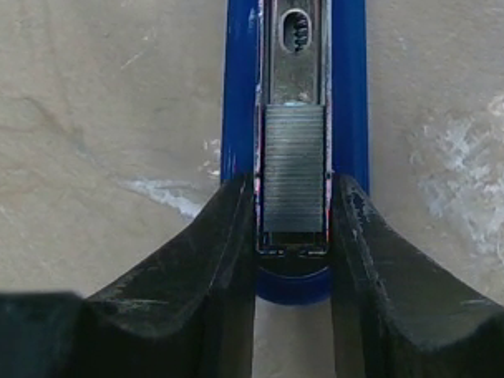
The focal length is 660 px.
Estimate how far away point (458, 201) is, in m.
0.16
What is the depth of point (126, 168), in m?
0.18
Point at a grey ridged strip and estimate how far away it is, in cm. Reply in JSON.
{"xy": [292, 183], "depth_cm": 13.3}
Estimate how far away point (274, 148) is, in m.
0.13
